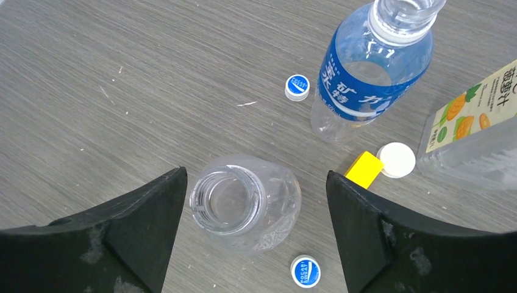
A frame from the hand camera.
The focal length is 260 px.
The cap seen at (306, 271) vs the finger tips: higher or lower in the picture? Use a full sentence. In the picture, the cap seen at (306, 271) appears lower than the finger tips.
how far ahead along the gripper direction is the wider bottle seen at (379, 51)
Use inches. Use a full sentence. Only counting the approach direction, the wider bottle seen at (379, 51) is forward of the fingertip plane by 2.1 in.
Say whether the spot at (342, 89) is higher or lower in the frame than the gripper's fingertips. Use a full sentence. The spot at (342, 89) is higher in the frame.
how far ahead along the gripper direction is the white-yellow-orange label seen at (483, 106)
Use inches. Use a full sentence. Only counting the approach direction, the white-yellow-orange label seen at (483, 106) is forward of the fingertip plane by 3.0 in.
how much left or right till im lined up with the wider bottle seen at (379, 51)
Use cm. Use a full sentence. Taken left-right from the claw, the wider bottle seen at (379, 51) is located 7.0 cm right.
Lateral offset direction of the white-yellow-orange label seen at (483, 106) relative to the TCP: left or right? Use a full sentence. Horizontally, the white-yellow-orange label seen at (483, 106) is offset from the gripper to the right.
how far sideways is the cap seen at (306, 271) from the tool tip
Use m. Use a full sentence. Measured left/right from the fingertips, the cap seen at (306, 271) sits 0.050 m right.
